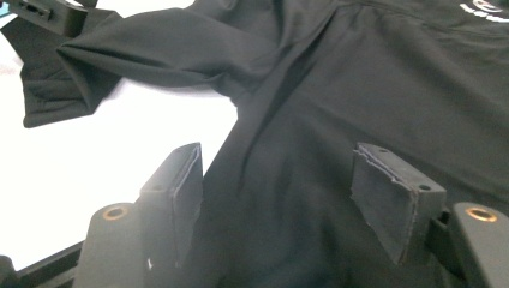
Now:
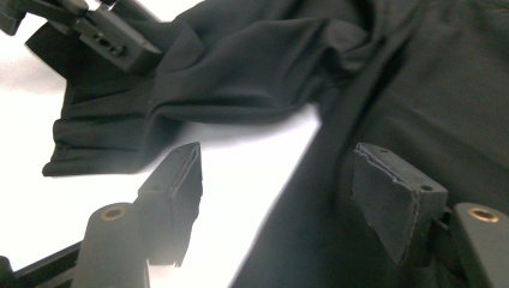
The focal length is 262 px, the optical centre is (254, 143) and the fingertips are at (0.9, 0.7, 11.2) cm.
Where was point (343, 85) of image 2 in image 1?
[254, 89]
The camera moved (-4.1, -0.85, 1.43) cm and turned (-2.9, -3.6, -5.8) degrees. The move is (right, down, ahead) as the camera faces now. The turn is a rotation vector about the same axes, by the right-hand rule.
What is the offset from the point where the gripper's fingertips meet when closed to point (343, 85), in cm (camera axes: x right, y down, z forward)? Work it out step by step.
In image 1: (254, 89)
Lens distortion: small
Corrected for the turn = (254, 89) rotated by (2.9, 3.6, 5.8) degrees = (277, 76)
Shift in x = 277 − 343 = -66 px
Pixels from centre = 277 − 254 = 23 px
Depth = (focal length × move right − pixels from centre × move ahead) ÷ shift = (262 × (-4.1) − 23 × 1.43) ÷ (-66) = (-1074.2 − 32.89) ÷ (-66) = -1107.09 ÷ (-66) = 16.8 cm
Right of the camera = (x − centre x) × depth ÷ focal length = (343 − 254) × 16.8 ÷ 262 = 5.7 cm
Down from the camera = (y − centre y) × depth ÷ focal length = (85 − 143) × 16.8 ÷ 262 = -3.7 cm
From the fingertips = (right, down, depth) − fingertips = (5.7, -3.7, 16.8) − (0.9, 0.7, 11.2) = (4.8, -4.4, 5.6) cm
If I closed now, would that point be between the fingertips? no
